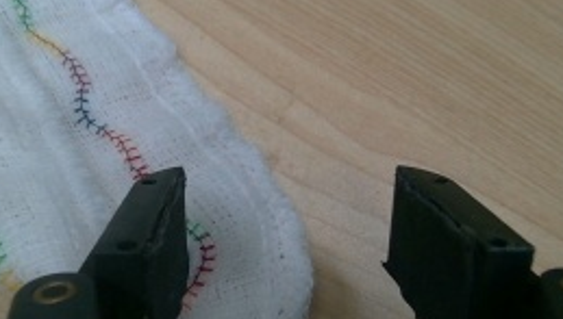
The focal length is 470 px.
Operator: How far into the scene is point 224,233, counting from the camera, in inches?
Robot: 4 in
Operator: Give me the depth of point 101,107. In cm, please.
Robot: 11 cm
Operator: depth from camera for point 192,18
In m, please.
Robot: 0.15 m
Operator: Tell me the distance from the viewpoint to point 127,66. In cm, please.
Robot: 12 cm
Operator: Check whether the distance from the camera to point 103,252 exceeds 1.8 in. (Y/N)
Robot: Y
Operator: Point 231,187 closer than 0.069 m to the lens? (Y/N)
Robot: N
